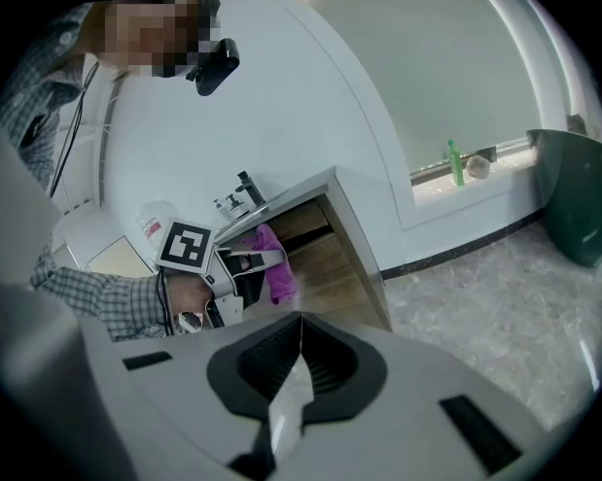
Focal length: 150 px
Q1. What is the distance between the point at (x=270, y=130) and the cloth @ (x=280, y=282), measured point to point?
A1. roughly 680 mm

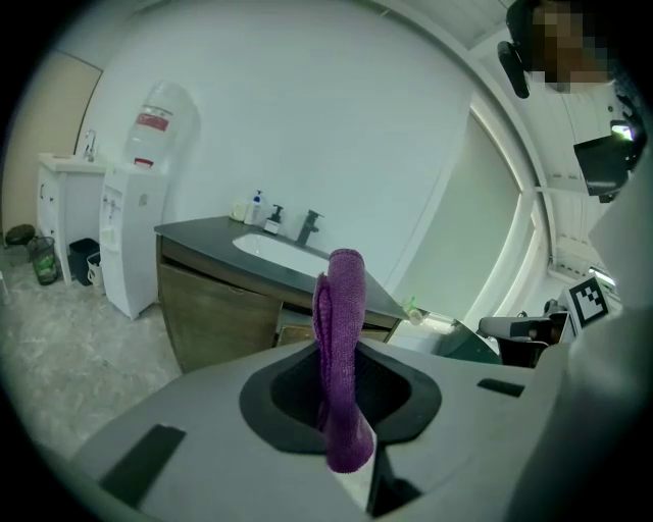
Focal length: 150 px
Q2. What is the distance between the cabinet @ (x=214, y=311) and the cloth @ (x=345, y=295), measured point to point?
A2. roughly 467 mm

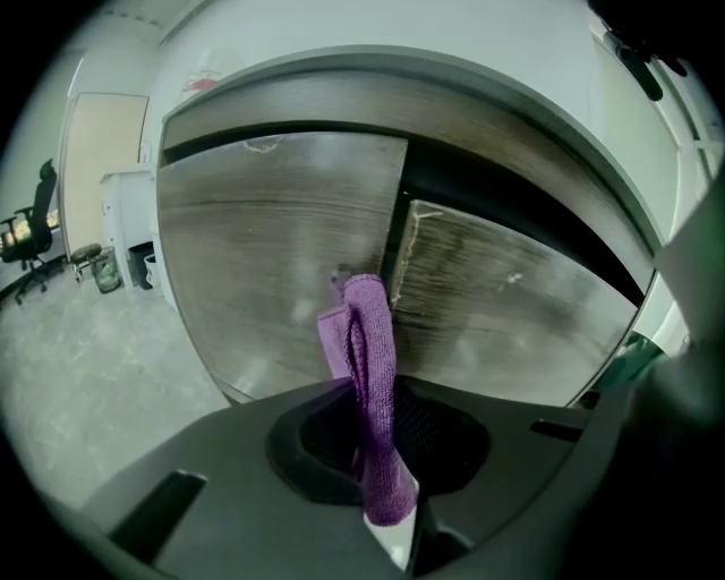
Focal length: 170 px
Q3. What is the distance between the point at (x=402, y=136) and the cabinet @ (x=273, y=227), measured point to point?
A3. roughly 130 mm

